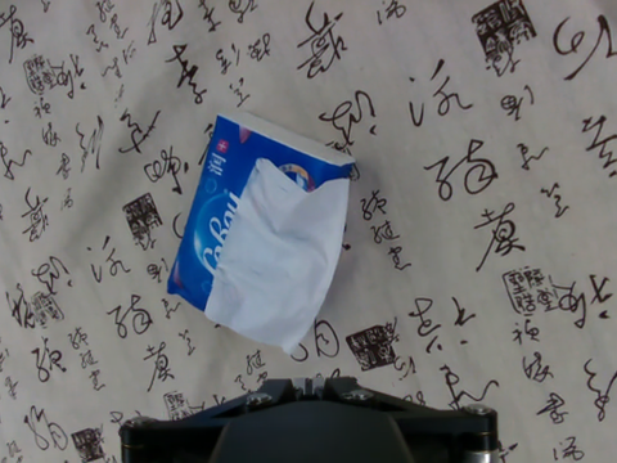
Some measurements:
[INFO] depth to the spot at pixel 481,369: 0.396m
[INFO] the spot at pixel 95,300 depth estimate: 0.517m
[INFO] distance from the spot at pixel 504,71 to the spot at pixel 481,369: 0.196m
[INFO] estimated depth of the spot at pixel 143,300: 0.498m
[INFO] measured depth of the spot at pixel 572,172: 0.356m
